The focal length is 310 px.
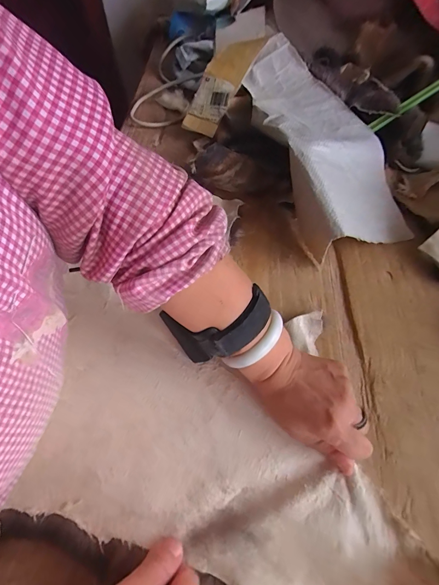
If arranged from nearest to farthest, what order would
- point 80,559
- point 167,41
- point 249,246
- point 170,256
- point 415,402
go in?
point 170,256, point 80,559, point 415,402, point 249,246, point 167,41

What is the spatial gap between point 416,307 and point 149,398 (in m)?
0.347

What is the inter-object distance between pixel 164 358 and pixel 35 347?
143mm

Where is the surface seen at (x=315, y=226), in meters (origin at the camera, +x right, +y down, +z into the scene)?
(0.124, -0.086, 0.402)

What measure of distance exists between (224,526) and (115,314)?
0.239m

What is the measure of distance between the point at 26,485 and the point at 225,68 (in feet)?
2.002

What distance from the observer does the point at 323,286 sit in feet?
1.342

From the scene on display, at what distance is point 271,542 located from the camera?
0.249m

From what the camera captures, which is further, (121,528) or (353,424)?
(353,424)

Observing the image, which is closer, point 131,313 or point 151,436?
point 151,436

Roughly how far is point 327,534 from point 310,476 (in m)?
0.042

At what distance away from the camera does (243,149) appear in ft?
1.638

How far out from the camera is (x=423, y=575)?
248 millimetres

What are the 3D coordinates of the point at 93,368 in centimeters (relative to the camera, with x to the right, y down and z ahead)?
(-13.3, 8.1, 33.0)

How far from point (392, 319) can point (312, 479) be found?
217mm

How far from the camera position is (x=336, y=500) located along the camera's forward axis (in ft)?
0.897

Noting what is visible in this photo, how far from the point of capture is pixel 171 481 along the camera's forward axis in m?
0.272

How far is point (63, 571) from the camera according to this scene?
244mm

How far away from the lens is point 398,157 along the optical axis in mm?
497

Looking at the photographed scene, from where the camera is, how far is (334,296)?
407 mm

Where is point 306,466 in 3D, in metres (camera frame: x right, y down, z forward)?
(0.082, 0.163, 0.291)

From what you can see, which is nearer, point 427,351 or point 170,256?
point 170,256

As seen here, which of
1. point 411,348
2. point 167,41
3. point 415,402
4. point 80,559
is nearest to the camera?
point 80,559
